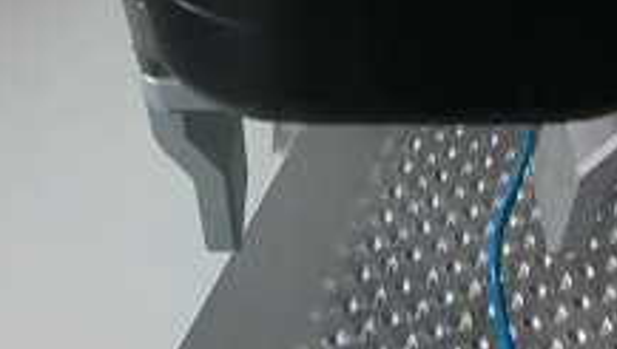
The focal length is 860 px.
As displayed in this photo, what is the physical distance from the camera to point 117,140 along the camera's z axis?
151.4 cm

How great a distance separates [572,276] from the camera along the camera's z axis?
40.9cm

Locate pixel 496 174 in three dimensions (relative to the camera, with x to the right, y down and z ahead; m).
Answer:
(0.100, 0.000, 0.460)

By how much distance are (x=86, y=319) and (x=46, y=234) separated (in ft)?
0.599

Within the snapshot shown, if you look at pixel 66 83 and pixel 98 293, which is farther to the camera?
pixel 66 83

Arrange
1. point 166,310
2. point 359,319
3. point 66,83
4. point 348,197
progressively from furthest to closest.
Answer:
point 66,83, point 166,310, point 348,197, point 359,319

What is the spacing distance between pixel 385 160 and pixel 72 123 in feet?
3.860

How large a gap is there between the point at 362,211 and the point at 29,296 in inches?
37.01

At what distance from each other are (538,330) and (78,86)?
53.78 inches

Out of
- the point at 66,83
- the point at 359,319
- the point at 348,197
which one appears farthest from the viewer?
the point at 66,83

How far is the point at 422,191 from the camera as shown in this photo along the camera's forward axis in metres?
0.449

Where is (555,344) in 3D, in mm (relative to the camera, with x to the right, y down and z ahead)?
(109, 75, 381)

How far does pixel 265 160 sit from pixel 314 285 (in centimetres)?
10.6

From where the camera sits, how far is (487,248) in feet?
1.378

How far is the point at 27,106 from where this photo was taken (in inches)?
62.05

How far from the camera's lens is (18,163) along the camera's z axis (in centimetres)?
146.6

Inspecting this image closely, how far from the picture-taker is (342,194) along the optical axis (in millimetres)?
445

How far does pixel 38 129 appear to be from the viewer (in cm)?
153.0

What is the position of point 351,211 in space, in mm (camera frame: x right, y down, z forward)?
(22, 19, 436)

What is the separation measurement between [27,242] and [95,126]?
0.945 ft

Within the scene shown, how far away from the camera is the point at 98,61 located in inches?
66.12

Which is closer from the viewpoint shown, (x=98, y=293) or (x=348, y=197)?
(x=348, y=197)
